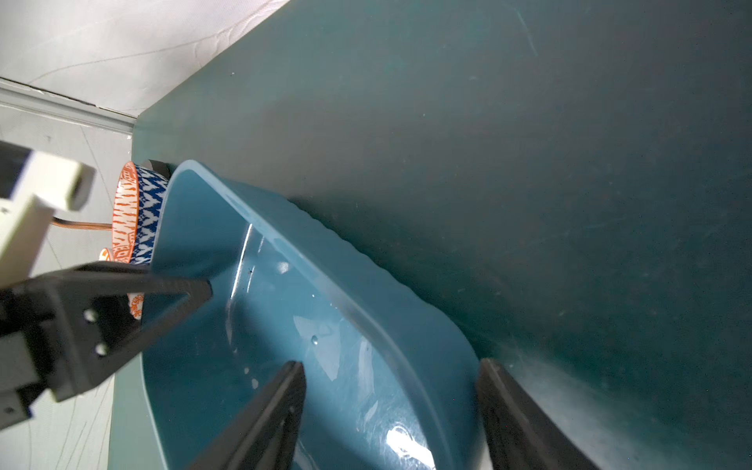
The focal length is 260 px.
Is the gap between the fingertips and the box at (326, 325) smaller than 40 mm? no
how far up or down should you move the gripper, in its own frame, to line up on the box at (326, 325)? 44 mm down
